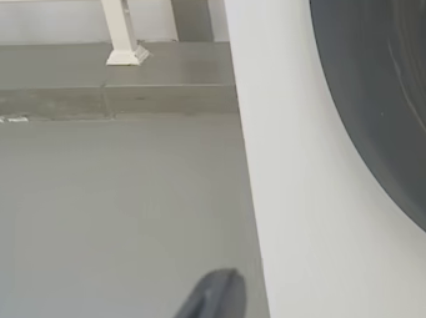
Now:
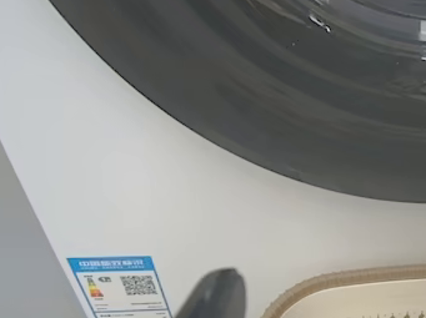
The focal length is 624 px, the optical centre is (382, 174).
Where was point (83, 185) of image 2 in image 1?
[313, 286]
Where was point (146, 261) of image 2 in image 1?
out of view
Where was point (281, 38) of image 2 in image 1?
out of view
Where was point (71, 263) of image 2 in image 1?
out of view
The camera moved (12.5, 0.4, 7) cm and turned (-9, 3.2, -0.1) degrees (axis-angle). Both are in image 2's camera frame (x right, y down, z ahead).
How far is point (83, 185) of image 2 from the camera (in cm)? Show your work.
Match in image 1: (313, 286)
Lens distortion: small
Corrected for the turn = (313, 286) rotated by (9, -3.2, 0.1) degrees = (279, 187)
Shift in x = 279 - 83 = 196 px
Pixels from centre = 279 - 382 = -103 px
Depth = (focal length * move right - pixels from centre * move ahead) / shift = (624 * 12.5 - (-103) * 7) / 196 = (7800 - (-721)) / 196 = 8521 / 196 = 43.5 cm
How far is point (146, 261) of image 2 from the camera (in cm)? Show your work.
Match in image 1: out of view, so can't triangulate
Depth ~ 48.5 cm
